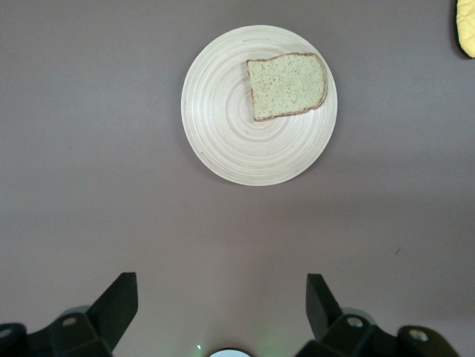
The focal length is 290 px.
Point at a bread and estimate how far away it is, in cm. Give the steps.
Position in the image: (287, 82)
Opposite edges: (251, 90), (326, 78)
Apparent size = √((326 − 251)² + (90 − 78)²) = 76 px
Real size ≈ 14.2 cm
Distance = focal length × real size / apparent size = 290 × 14.2 / 76 = 54.2 cm
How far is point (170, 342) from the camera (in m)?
0.71
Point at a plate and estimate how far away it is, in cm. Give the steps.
Position in the image: (249, 152)
Opposite edges: (259, 25), (259, 185)
Apparent size = 185 − 25 = 160 px
Real size ≈ 30.4 cm
Distance = focal length × real size / apparent size = 290 × 30.4 / 160 = 55.1 cm
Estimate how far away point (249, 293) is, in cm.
67.3
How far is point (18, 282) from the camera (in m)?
0.69
